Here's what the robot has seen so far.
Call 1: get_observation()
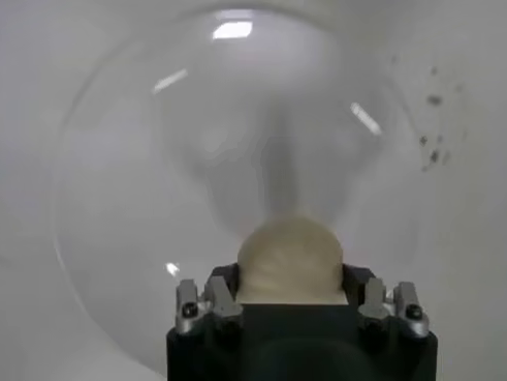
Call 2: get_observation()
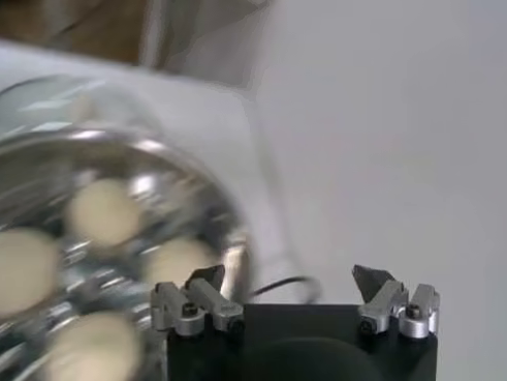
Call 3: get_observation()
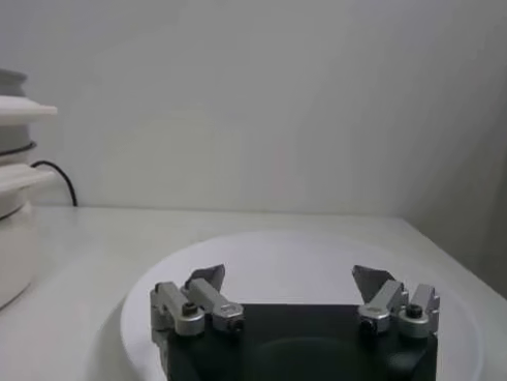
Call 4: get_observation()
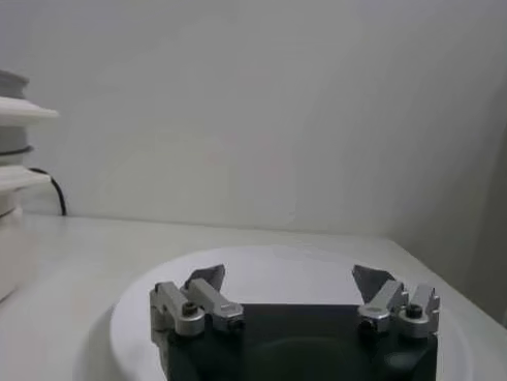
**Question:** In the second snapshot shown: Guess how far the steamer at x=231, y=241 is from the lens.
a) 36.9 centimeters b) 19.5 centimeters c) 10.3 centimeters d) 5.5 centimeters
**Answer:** a) 36.9 centimeters

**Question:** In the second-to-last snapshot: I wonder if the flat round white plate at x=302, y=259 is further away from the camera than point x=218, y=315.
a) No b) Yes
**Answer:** b) Yes

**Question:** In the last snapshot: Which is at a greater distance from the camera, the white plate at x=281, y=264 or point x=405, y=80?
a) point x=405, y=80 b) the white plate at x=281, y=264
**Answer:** a) point x=405, y=80

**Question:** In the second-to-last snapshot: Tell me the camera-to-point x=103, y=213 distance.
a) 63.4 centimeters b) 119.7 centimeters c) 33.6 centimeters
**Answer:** a) 63.4 centimeters

